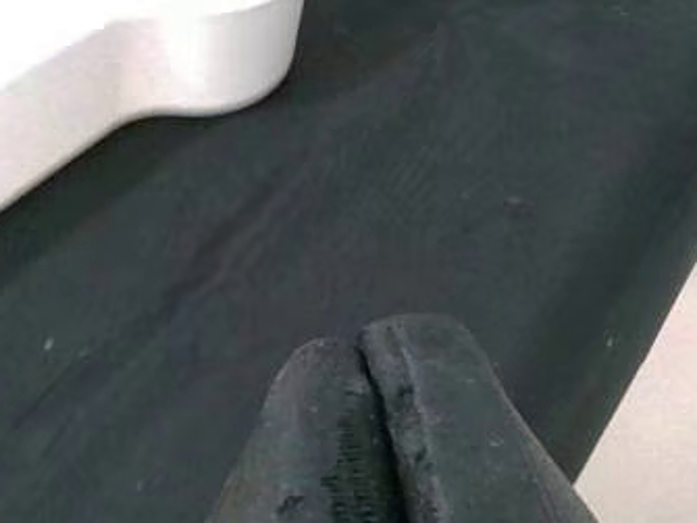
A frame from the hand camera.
measured depth of point (388,296) ... 0.265 metres.
point (338,426) depth estimate ... 0.075 metres.
Euclidean point (338,426)–point (296,201) ... 0.208 metres.
point (388,296)–point (394,203) distance ... 0.037 metres.
point (400,34) depth value ... 0.334 metres.
